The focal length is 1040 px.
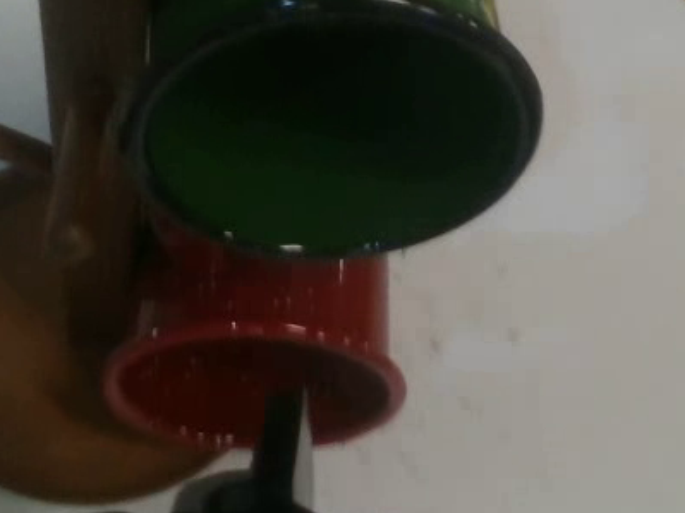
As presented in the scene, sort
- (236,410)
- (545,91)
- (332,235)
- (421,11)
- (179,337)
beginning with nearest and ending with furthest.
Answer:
1. (421,11)
2. (332,235)
3. (179,337)
4. (236,410)
5. (545,91)

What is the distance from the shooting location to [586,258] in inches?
18.92

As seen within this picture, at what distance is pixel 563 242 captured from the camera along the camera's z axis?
0.481 meters

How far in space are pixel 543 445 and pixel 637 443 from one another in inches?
1.69

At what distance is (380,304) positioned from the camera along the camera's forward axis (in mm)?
344

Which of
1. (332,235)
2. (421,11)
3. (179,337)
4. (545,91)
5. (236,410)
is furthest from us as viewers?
(545,91)

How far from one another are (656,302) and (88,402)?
10.08 inches

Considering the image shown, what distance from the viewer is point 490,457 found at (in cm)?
42.9

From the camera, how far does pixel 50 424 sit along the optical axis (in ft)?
1.273

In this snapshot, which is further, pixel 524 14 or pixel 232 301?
pixel 524 14

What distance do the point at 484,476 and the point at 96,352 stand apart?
16.3cm

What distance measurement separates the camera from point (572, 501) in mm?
428

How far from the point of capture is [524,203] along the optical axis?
0.486 metres

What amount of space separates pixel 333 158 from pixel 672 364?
0.864 ft

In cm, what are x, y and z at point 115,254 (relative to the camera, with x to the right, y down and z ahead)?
(-7.1, -0.1, 32.4)

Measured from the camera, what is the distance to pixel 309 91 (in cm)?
27.0

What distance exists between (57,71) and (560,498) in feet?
0.931

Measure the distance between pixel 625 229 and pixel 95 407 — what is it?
0.257 m

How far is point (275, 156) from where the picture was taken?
258 mm

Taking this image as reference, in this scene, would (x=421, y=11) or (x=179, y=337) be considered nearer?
(x=421, y=11)

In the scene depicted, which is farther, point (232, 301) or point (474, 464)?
point (474, 464)

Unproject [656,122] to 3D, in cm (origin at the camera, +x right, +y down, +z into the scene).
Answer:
(15.9, -6.8, 52.5)

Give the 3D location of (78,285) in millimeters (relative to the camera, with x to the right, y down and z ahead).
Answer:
(-88, 10, 349)
